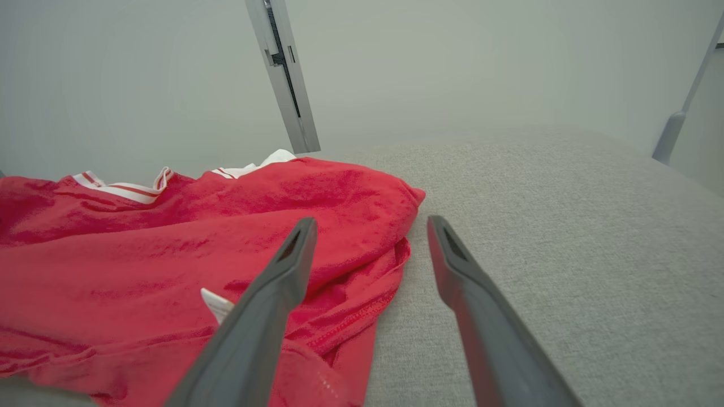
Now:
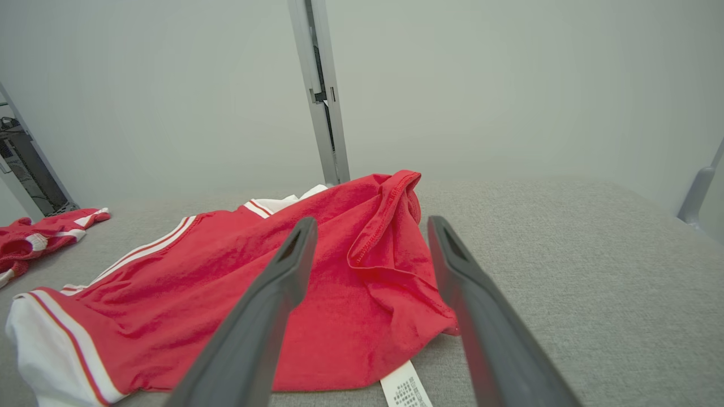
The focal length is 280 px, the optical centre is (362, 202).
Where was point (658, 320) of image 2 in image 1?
[641, 261]
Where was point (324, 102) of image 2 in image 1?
[283, 63]
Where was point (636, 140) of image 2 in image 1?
[608, 87]
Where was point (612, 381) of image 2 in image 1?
[596, 329]
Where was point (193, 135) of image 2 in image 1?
[141, 111]
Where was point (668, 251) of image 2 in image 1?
[647, 190]
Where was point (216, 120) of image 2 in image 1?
[165, 92]
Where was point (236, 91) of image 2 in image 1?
[182, 57]
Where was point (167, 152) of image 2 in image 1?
[116, 133]
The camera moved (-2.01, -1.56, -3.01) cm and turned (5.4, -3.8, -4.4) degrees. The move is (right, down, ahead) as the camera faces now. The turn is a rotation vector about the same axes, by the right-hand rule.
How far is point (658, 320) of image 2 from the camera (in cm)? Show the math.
Match in image 1: (641, 261)
Lens distortion: too large to triangulate
Depth ≈ 20.5 cm
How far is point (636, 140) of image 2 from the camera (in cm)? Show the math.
Match in image 1: (608, 87)
Lens distortion: too large to triangulate
Depth ≈ 64.4 cm
